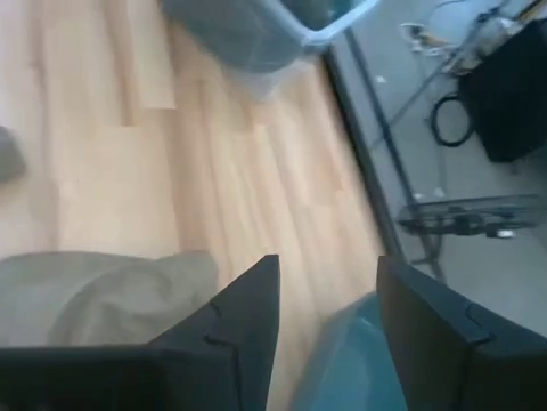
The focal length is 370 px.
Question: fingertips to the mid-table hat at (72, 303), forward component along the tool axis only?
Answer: 15.0 centimetres

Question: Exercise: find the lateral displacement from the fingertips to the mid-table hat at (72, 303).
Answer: 19.0 centimetres to the left

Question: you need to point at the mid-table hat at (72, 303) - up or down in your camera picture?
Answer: Down

